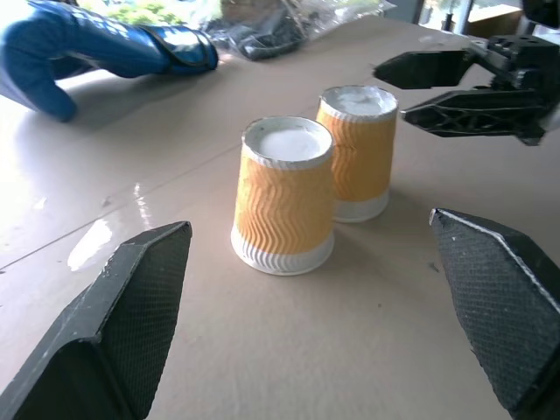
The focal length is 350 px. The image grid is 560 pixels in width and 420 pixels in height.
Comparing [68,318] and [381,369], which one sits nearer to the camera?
[68,318]

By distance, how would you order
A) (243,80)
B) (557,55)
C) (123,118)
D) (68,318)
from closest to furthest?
(68,318)
(557,55)
(123,118)
(243,80)

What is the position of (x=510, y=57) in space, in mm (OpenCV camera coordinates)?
(155, -104, 229)

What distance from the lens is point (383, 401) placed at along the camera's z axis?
0.175m

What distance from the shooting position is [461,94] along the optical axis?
219mm

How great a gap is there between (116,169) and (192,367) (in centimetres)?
20.5

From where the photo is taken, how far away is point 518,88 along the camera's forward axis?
219 millimetres

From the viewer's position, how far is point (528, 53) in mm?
220

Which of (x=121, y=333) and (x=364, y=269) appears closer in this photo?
(x=121, y=333)

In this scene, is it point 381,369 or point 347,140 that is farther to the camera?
point 347,140

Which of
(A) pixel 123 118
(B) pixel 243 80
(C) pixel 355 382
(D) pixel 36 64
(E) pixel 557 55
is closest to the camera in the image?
(C) pixel 355 382

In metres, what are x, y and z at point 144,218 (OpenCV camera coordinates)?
(-0.104, 0.005, 0.266)

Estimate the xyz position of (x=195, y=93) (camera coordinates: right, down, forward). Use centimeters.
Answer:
(-10.6, -15.1, 43.6)

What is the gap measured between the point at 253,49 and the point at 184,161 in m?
0.261

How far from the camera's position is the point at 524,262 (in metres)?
0.067

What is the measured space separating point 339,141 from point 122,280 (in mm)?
192

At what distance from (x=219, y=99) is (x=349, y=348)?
334 millimetres

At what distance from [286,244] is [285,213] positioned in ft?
0.080

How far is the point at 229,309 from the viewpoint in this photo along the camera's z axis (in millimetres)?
211

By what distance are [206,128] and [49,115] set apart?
16.0 cm

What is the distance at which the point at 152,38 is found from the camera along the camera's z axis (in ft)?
1.342

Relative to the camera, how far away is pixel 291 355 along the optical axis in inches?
7.50

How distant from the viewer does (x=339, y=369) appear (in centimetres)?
18.6
